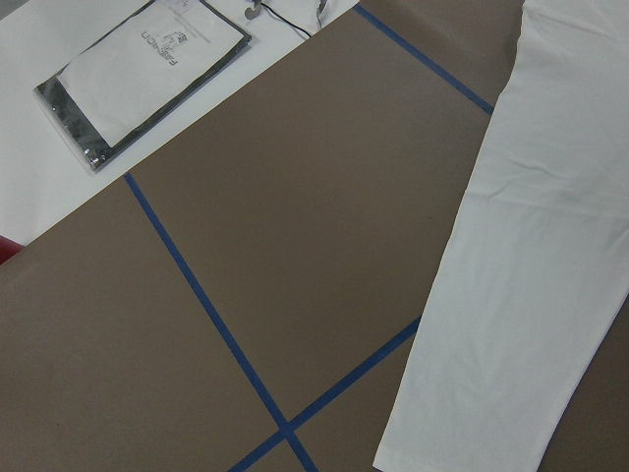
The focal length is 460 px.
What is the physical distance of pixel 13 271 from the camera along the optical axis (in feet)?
1.955

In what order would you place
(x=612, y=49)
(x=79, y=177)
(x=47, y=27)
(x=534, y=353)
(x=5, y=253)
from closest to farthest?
(x=534, y=353)
(x=612, y=49)
(x=5, y=253)
(x=79, y=177)
(x=47, y=27)

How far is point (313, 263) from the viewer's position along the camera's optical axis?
1.688ft

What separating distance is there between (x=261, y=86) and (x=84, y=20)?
1.839ft

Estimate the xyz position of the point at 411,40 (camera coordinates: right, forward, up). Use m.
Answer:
(0.128, 0.606, 0.263)

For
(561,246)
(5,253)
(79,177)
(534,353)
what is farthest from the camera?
(79,177)

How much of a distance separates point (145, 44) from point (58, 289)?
0.525m

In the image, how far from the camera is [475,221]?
1.617 feet

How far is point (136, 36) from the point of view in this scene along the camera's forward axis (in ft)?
2.894

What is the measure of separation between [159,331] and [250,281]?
11.8cm

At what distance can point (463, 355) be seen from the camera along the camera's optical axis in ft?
1.456

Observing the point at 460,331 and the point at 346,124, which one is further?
the point at 346,124

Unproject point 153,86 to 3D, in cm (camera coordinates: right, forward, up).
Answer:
(-29.0, 82.2, 27.5)

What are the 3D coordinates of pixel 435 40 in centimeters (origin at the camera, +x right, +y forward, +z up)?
(15.8, 59.8, 25.9)

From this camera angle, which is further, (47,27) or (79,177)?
(47,27)

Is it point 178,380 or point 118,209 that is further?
point 118,209

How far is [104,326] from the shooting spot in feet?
1.764

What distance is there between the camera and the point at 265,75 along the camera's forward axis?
636mm

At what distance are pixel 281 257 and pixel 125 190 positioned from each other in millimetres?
246

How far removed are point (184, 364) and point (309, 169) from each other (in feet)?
0.880

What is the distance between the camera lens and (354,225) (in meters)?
0.522

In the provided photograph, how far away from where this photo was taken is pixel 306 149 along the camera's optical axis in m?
0.575
